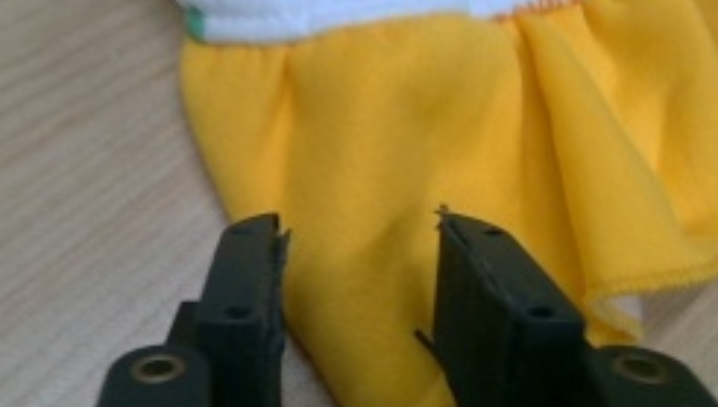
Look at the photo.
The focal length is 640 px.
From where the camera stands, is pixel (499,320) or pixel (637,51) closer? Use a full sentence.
Between pixel (499,320) and pixel (637,51), the lens is nearest to pixel (499,320).
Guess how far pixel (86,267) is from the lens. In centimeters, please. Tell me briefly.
Pixel (86,267) appears at a camera distance of 11 centimeters.
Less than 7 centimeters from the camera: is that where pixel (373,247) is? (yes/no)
no
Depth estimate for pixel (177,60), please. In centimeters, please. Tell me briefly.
The photo places pixel (177,60) at a depth of 13 centimeters.
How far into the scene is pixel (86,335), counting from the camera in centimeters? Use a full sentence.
In this image, the depth of pixel (86,335) is roughly 11 centimeters.
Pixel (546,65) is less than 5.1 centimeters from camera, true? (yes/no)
no
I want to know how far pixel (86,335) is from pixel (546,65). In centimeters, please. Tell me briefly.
Pixel (86,335) and pixel (546,65) are 10 centimeters apart.
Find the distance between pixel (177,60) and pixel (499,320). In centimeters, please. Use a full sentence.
Measured point to point, pixel (177,60) and pixel (499,320) are 9 centimeters apart.
